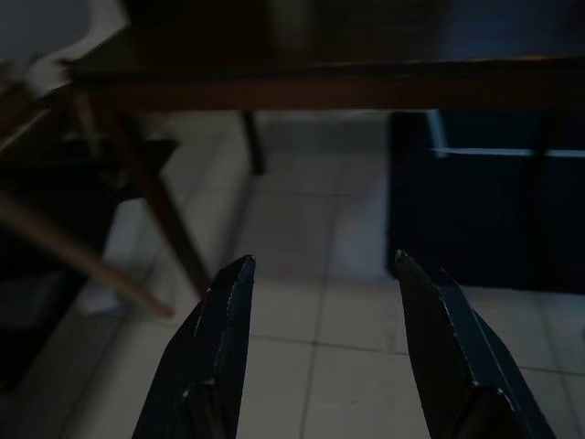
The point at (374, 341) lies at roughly 87.6 centimetres from the camera.
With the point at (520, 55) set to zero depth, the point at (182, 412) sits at -34.2 centimetres.
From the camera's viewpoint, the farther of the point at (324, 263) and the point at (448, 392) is the point at (324, 263).
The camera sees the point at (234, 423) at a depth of 8.1 centimetres.
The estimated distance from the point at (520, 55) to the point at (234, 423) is 47.3 centimetres.
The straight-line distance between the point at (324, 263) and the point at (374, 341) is 25.4 centimetres.
